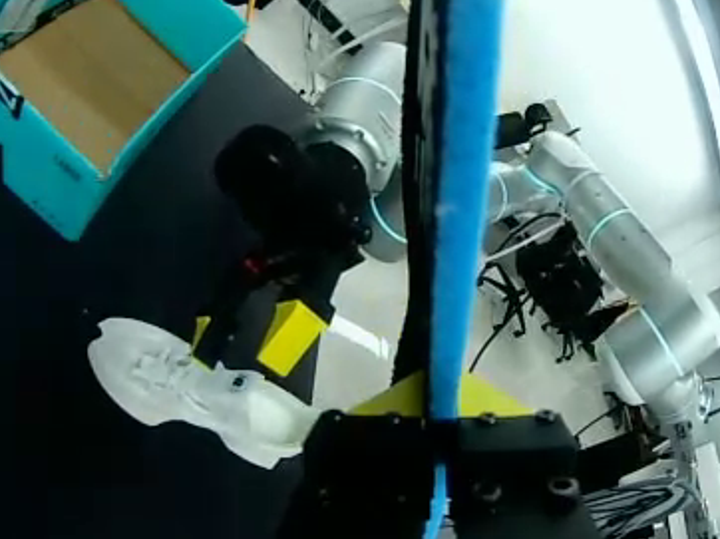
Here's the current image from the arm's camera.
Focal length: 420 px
From the camera, how far is the spot at (195, 140)? Tell me briefly. Close to 637 millimetres.
What's the depth to the spot at (601, 341)? Answer in a sentence. I'd estimate 506 millimetres.
I'm trying to figure out how much farther back the spot at (394, 315) is than the spot at (219, 76). Any idea? Answer in a sentence. My estimate is 1471 millimetres.
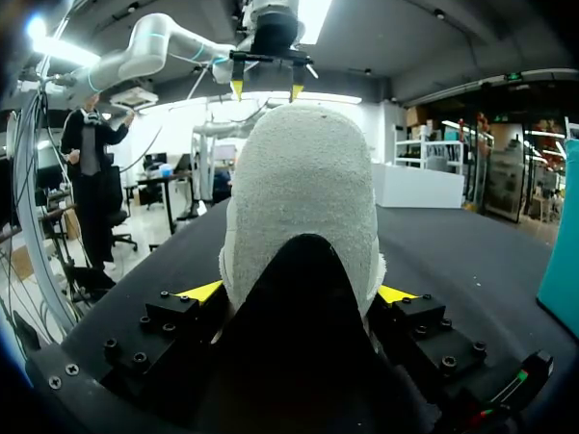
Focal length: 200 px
From the camera, how far is the spot at (281, 46)? Tell me briefly. Close to 265 millimetres.
What's the depth to the spot at (419, 114)? Answer in a sentence. I'd estimate 3547 millimetres.
I'm trying to figure out how much farther back the spot at (218, 277) is than the spot at (275, 234). Any idea? Answer in a sentence. My estimate is 107 millimetres.
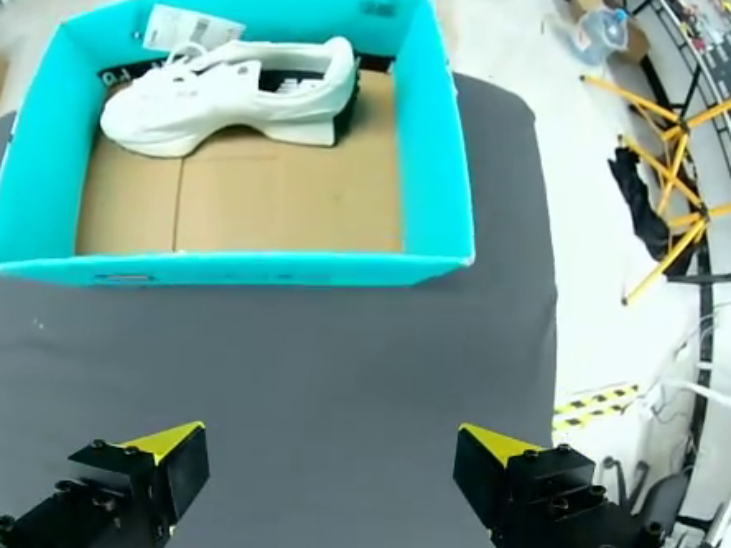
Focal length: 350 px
From the camera, how far is the spot at (591, 84)? Tell me briefly. Close to 1567 millimetres.
What's the depth to the spot at (219, 96)? Answer in a sentence. I'd estimate 277 millimetres.
